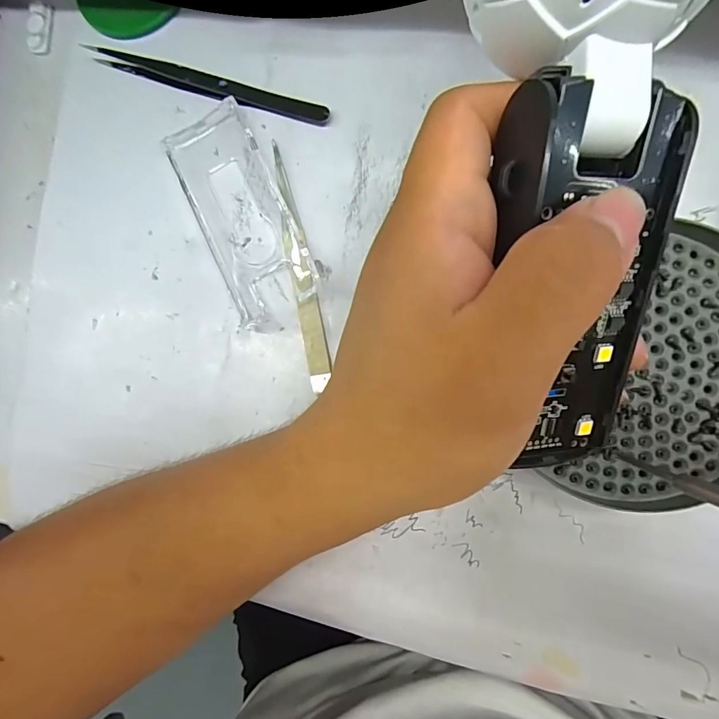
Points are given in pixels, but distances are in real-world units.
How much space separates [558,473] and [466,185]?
0.129 meters

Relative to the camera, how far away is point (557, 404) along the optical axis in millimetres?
132

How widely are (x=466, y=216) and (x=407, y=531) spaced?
0.145 metres

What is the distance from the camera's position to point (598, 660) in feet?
0.600

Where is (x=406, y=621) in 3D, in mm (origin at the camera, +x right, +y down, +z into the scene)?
(21, 122, 192)

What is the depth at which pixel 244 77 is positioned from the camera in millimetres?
209

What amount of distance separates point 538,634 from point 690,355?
0.136m

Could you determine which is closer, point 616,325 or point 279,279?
point 616,325

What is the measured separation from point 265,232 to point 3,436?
0.631 feet

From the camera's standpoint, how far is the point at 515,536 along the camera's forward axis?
18.8 cm

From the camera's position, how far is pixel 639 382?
17.5 centimetres

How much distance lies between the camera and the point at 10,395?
0.221 metres

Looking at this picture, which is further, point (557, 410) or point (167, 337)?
point (167, 337)

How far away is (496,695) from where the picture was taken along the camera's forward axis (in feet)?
0.849

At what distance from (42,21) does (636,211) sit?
31.7cm

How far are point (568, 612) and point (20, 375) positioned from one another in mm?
295

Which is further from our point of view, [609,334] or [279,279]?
[279,279]

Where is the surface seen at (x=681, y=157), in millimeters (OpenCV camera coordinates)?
(82, -52, 111)

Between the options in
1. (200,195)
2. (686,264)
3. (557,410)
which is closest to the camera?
(557,410)

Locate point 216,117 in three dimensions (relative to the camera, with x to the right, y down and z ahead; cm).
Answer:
(-7.3, -12.2, 21.1)

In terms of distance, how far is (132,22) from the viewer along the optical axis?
224mm

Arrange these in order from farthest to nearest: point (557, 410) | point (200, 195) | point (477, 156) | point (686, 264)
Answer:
1. point (200, 195)
2. point (686, 264)
3. point (557, 410)
4. point (477, 156)

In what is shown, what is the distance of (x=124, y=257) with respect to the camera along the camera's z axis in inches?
8.48
